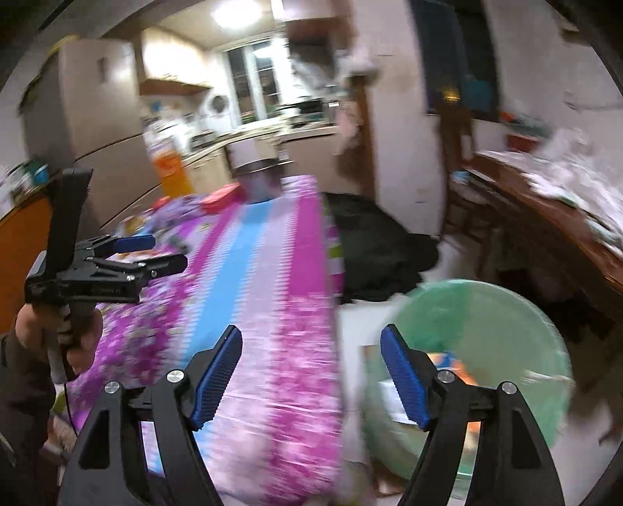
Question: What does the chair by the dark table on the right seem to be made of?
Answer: Wood.

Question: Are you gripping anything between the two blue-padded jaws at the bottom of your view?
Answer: No, the jaws are open and empty.

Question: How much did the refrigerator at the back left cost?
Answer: Can't tell from the photo.

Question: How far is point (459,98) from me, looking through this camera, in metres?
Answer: 1.108 metres

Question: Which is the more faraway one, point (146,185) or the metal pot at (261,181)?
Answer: point (146,185)

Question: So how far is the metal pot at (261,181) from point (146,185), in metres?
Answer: 0.976 metres

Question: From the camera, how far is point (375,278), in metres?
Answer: 1.231 metres

